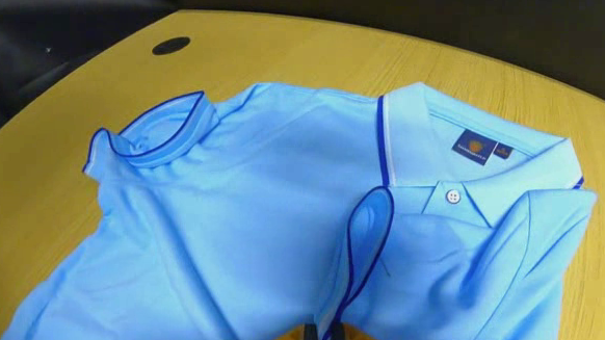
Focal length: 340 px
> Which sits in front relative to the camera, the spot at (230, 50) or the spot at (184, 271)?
spot at (184, 271)
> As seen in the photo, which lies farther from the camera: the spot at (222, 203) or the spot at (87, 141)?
spot at (87, 141)
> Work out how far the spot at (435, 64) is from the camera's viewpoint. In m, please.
0.317
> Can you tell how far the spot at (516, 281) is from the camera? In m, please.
0.145
